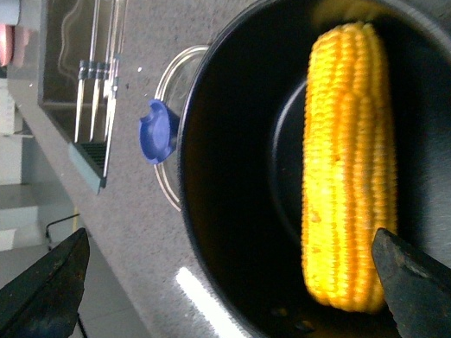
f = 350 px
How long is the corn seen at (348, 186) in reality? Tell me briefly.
Probably 14.4 cm.
